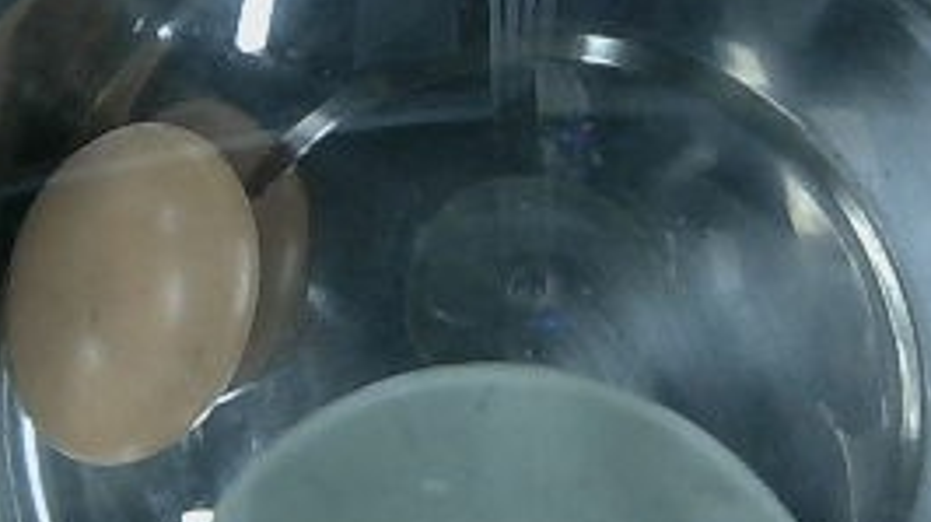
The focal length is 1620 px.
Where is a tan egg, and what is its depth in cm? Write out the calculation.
Position in the image: (131, 292)
Edge pixels: (131, 127), (131, 460)
Size in the image = 460 − 127 = 333 px
Real size ≈ 5.7 cm
Distance from the camera = focal length × real size ÷ size in the image = 1620 × 5.7 ÷ 333 = 27.7 cm
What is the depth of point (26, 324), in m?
0.265
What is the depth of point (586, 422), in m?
0.167
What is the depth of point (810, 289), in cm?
28.4
